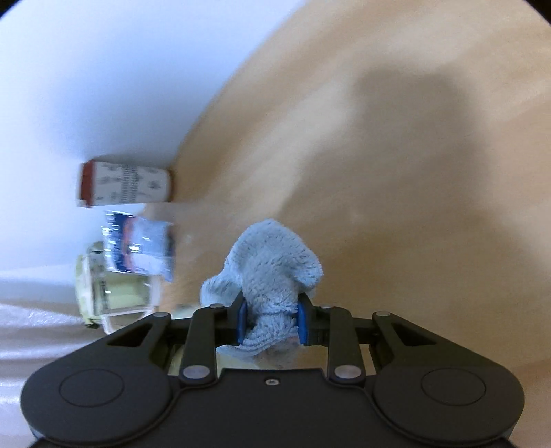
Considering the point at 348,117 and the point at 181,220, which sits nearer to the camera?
the point at 348,117

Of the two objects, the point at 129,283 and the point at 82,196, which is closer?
the point at 82,196

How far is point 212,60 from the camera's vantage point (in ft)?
0.86

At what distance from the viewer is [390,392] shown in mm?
47

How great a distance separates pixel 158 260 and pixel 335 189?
14.75 inches

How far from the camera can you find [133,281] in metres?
0.52

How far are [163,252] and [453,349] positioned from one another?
1.536 feet

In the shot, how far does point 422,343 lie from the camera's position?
0.07m

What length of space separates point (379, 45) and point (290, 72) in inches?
3.98

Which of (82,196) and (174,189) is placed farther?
(174,189)

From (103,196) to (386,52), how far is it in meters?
0.44

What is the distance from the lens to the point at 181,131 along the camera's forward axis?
384 millimetres

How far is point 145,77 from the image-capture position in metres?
0.25

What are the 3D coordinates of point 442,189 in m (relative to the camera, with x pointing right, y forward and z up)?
(0.107, 0.133, 0.034)

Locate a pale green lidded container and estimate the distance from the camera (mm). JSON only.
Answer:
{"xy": [114, 293], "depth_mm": 470}

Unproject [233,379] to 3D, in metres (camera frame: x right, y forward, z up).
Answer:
(-0.010, 0.055, -0.034)

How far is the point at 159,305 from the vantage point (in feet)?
1.81

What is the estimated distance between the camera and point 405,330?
0.07 m
